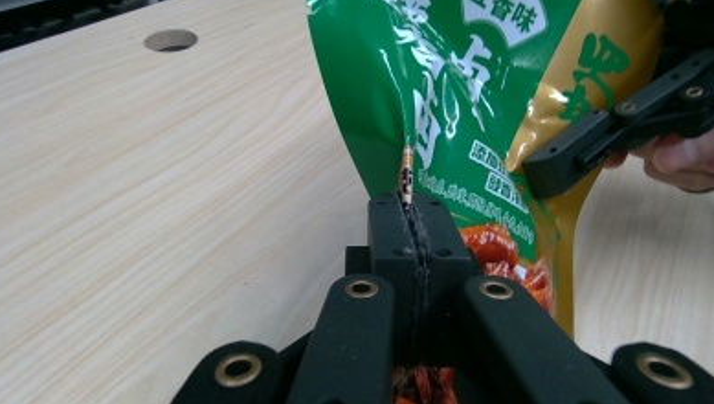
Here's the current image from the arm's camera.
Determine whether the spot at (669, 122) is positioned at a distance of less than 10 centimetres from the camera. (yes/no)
no

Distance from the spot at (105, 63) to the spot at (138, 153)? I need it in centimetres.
Just about 13.8 centimetres.

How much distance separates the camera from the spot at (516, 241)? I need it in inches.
I'd estimate 5.2 inches.

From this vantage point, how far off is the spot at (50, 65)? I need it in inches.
Around 14.0 inches.

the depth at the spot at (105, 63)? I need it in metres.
Close to 0.364 metres.

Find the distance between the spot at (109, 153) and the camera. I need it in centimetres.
The spot at (109, 153) sits about 28.7 centimetres away.

